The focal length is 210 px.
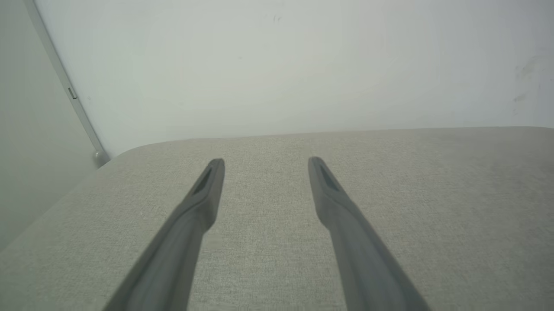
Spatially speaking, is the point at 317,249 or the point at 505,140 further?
the point at 505,140

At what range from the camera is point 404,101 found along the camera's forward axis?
25.06 inches

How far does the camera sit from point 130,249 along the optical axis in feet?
0.78

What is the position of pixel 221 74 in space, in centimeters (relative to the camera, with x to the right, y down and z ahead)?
(-16.4, -21.8, 61.5)

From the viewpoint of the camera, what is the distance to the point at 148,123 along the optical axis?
27.59 inches

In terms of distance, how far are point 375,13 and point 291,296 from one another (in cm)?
63.6

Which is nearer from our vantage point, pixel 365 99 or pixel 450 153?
pixel 450 153

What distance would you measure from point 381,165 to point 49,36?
0.94m

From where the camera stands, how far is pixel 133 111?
0.68 metres

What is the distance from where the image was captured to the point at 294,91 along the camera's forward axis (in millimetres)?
631

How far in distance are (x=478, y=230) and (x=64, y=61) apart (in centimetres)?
102.4

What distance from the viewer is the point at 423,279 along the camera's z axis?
0.19 metres

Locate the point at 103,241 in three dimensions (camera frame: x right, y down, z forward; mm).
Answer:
(-216, 115, 251)

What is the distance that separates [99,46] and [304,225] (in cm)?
74.8

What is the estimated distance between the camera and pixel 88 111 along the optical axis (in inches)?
27.01

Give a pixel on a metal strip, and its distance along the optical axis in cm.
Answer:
(65, 87), 61.7 cm

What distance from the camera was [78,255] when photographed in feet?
0.78

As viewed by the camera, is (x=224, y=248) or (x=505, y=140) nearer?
(x=224, y=248)
